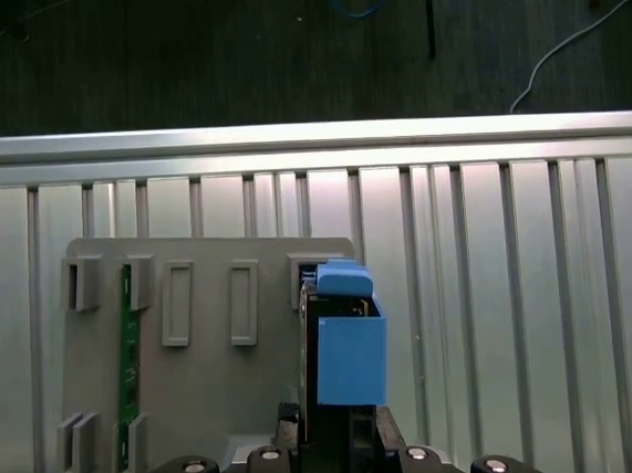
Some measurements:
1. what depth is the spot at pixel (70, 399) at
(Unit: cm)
Approximately 30.3cm
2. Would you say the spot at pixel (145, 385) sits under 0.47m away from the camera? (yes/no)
Yes
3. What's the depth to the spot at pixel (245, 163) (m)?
Approximately 0.327m
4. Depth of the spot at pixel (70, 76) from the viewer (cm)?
Approximately 113.0cm
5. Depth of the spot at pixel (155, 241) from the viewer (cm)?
Approximately 31.2cm
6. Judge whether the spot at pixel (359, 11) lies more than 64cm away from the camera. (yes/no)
Yes
